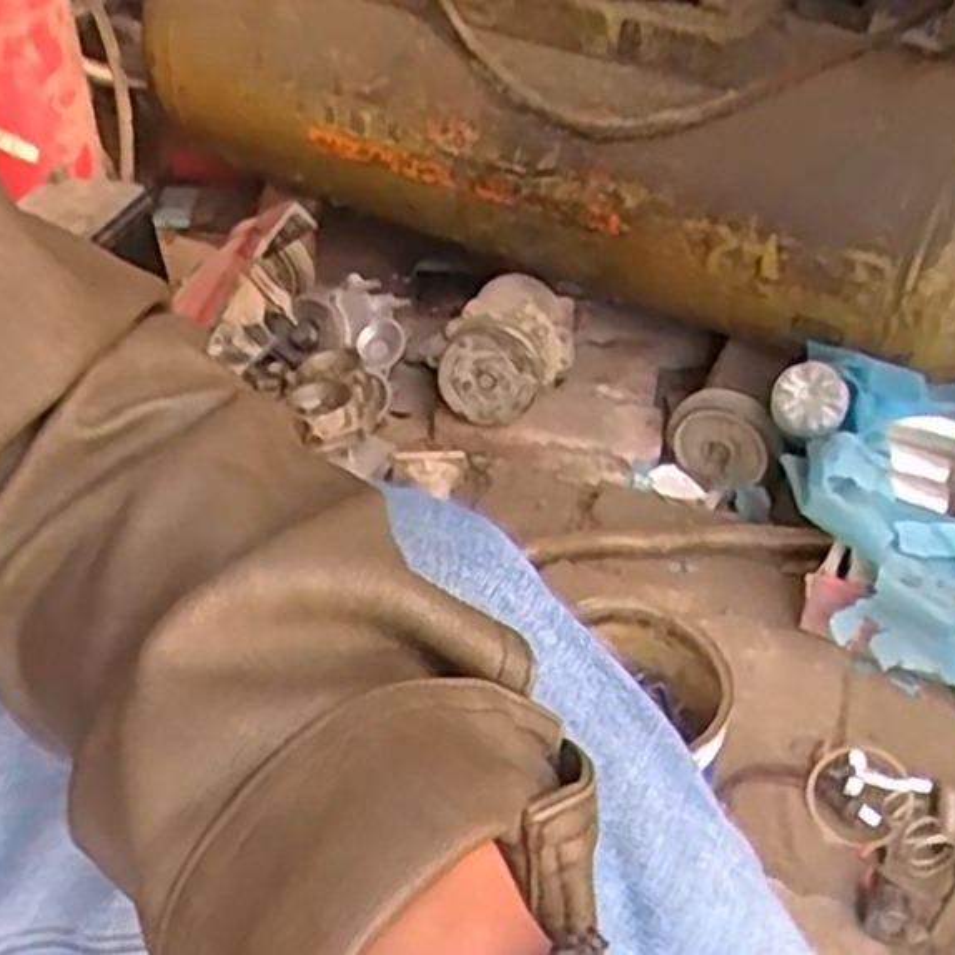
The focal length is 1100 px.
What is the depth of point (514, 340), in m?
1.082
